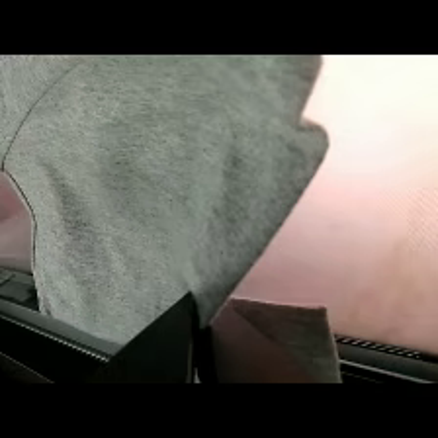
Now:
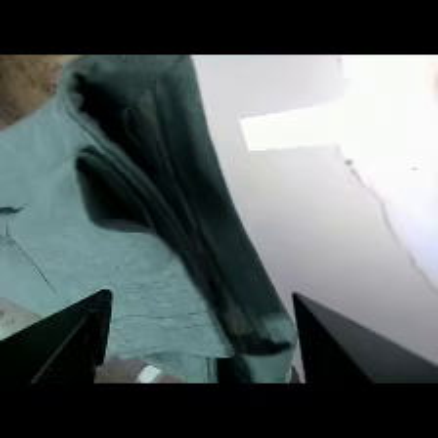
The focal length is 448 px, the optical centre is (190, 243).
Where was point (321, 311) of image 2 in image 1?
on the gripper
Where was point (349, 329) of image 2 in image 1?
on the gripper
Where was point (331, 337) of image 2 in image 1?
on the gripper
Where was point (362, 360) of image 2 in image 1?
on the gripper
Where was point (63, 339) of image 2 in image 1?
on the gripper
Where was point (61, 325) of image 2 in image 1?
on the gripper
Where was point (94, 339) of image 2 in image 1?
on the gripper
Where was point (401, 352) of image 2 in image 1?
on the gripper
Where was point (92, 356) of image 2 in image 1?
on the gripper
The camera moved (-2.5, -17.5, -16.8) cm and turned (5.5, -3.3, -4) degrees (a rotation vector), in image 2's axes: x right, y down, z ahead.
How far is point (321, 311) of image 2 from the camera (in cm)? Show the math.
Match in image 1: it moves with the camera, so can't triangulate
Estimated depth ~ 14.4 cm
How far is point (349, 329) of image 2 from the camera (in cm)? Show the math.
Match in image 1: it moves with the camera, so can't triangulate
Estimated depth ~ 13.0 cm
